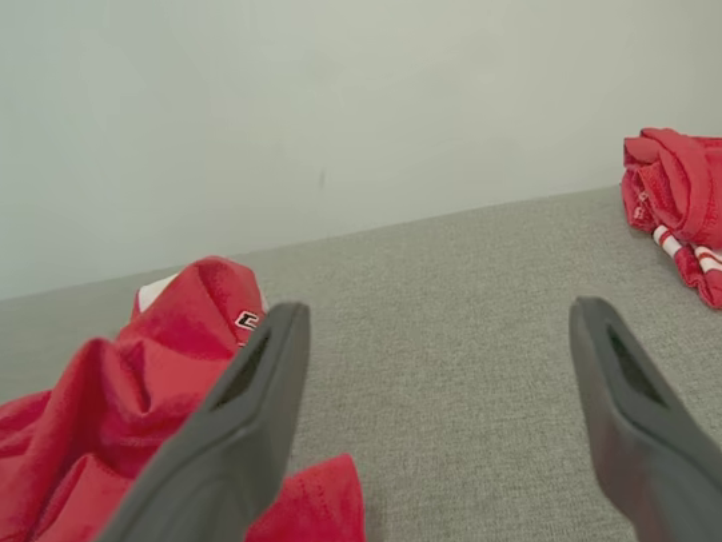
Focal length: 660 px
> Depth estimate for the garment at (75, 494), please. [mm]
Looking through the camera, the garment at (75, 494) is about 228 mm away.
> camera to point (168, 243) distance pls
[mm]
The range from the camera to point (168, 243) is 720 mm.
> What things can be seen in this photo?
Two red cloth items, a grey surface, a pale wall and two gripper fingers
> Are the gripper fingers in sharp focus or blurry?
Somewhat blurry
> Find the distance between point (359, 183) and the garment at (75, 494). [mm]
The straight-line distance between point (359, 183) and the garment at (75, 494) is 473 mm.
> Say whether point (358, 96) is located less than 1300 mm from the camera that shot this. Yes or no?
yes
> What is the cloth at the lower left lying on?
It is lying on a grey, fabric-like surface.
